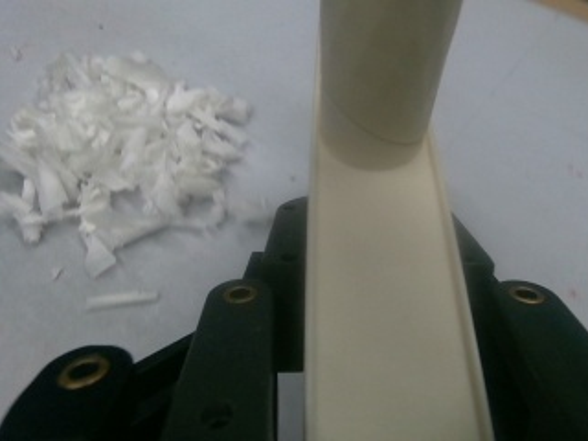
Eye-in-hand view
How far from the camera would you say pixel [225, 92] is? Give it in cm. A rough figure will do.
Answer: roughly 23 centimeters
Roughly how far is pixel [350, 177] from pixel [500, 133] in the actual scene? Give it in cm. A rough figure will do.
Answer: roughly 18 centimeters
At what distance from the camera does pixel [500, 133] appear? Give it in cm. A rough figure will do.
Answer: roughly 22 centimeters
